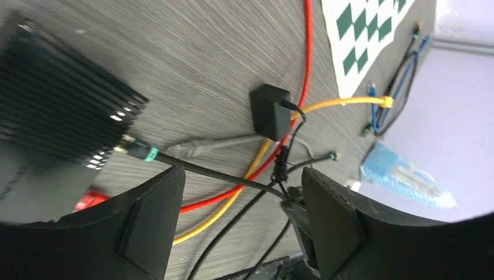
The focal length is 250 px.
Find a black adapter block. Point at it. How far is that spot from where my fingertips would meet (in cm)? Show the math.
Where the fingertips would meet: pixel (241, 171), depth ≈ 14.9 cm
Black adapter block: pixel (270, 113), depth ≈ 24.6 cm
Forward = object depth - fingertip depth = 24.6 - 14.9 = 9.7 cm
Right of the fingertips ≈ 2.6 cm
Down from the fingertips ≈ -4.5 cm
Distance = sqrt(forward^2 + right^2 + down^2) = sqrt(9.7^2 + 2.6^2 + (-4.5)^2) = 11.0 cm
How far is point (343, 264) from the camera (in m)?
0.09
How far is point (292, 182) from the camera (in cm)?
41.3
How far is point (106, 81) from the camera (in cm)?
12.9
